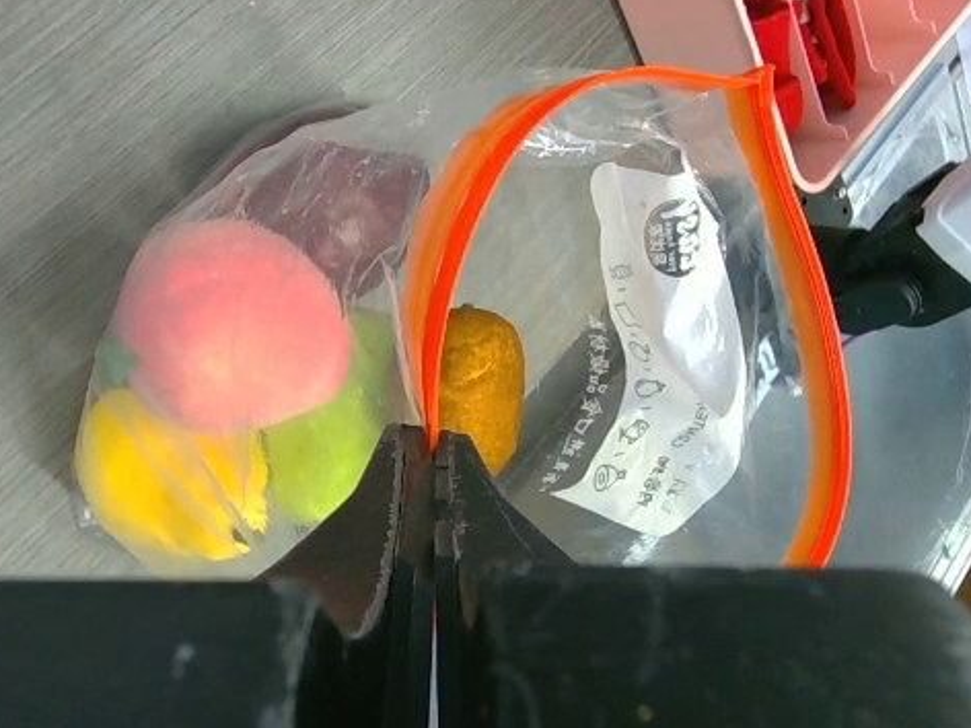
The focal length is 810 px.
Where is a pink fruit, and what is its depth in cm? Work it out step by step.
Location: (233, 328)
Endpoints: (200, 222), (261, 427)
Apparent size = √((261 − 200)² + (427 − 222)²) = 214 px
Actual size ≈ 6.8 cm
Depth = focal length × actual size ÷ apparent size = 810 × 6.8 ÷ 214 = 25.7 cm
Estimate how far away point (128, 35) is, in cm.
31.3
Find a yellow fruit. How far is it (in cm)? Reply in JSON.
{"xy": [161, 486], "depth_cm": 28.0}
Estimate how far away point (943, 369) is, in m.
0.772
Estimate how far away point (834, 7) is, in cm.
46.5
